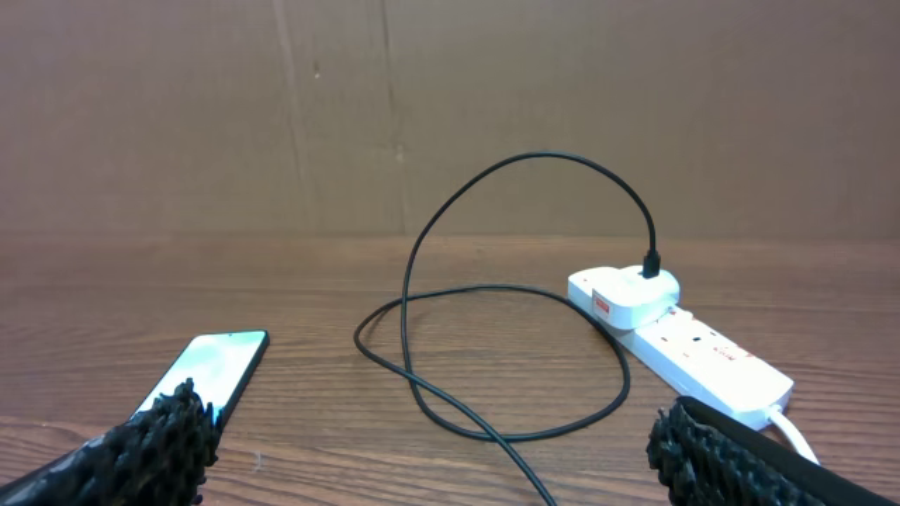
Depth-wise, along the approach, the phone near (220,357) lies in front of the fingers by 25.8 cm.
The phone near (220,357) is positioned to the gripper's left.
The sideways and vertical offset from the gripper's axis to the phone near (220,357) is 20.5 cm to the left and 18.5 cm down.
